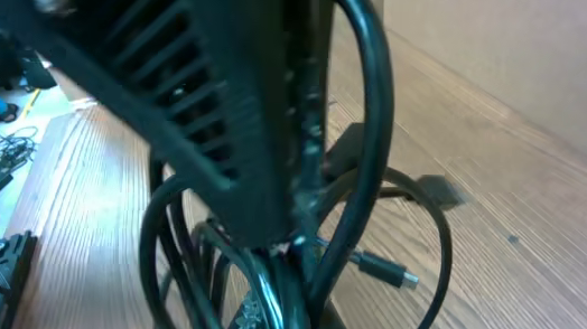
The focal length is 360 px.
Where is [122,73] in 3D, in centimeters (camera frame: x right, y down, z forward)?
(-3.4, -1.8, 7.3)

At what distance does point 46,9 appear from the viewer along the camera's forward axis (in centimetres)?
6.9

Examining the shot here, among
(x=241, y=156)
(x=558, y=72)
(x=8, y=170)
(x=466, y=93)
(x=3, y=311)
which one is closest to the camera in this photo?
(x=241, y=156)

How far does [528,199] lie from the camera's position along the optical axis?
433 millimetres

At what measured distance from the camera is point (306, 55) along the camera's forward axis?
7.2 cm

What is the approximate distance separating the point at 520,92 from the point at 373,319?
41.7 cm

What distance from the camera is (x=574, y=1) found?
431mm

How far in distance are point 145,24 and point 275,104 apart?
0.029 metres

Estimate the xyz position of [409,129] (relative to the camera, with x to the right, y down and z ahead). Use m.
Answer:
(0.183, -0.055, 0.574)

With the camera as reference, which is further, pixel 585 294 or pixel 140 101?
pixel 585 294

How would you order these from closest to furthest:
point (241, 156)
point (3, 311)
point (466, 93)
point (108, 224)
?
point (241, 156) → point (3, 311) → point (108, 224) → point (466, 93)

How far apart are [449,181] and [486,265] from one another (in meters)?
0.130

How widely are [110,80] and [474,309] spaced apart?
15.06 inches

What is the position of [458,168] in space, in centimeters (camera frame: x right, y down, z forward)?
(22.6, 0.6, 49.2)

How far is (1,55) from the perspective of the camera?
2.911 metres

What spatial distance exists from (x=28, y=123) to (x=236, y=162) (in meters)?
3.295

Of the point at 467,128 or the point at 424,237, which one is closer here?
the point at 424,237

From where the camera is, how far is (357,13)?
69 millimetres

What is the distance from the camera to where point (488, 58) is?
1.926 ft

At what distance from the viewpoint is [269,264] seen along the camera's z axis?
8.7cm

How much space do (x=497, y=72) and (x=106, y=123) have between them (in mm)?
743

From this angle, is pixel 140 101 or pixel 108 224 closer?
pixel 140 101

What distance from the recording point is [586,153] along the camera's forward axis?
46.8 centimetres
